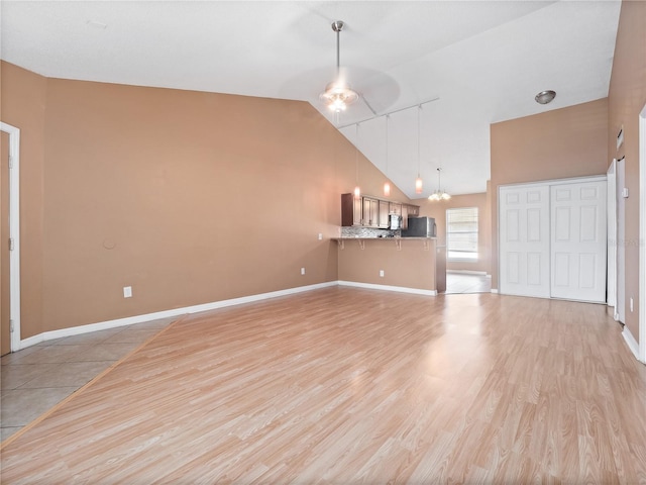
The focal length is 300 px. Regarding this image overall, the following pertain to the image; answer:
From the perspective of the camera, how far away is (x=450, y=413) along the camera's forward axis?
70.8 inches

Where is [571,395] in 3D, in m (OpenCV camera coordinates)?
(1.68, 1.03, 1.99)

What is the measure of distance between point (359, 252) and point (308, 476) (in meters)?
5.38

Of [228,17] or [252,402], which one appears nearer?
[252,402]

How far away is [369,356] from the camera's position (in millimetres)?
2707

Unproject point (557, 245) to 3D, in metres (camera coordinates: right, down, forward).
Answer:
(4.03, 0.04, 5.07)

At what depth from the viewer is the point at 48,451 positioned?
5.00ft

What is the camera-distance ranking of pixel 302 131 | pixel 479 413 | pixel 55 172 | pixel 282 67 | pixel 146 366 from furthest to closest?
pixel 302 131, pixel 282 67, pixel 55 172, pixel 146 366, pixel 479 413

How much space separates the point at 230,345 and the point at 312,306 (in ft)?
6.09

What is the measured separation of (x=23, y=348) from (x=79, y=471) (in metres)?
2.40

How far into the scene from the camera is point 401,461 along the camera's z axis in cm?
142

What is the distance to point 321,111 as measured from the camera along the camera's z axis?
6.35 metres

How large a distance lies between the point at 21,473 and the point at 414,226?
8.67 m

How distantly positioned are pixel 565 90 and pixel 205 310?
659 centimetres

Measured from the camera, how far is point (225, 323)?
12.4 ft

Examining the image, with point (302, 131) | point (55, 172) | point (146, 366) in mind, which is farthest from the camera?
point (302, 131)

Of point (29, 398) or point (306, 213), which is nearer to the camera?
point (29, 398)

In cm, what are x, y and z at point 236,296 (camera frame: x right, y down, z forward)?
(-142, 89, 486)

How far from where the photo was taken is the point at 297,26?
3227 millimetres

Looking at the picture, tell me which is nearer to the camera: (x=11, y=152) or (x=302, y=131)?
(x=11, y=152)

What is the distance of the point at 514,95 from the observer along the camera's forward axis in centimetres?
499

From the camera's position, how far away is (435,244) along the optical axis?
5516 millimetres

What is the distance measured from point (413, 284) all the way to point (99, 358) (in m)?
4.89
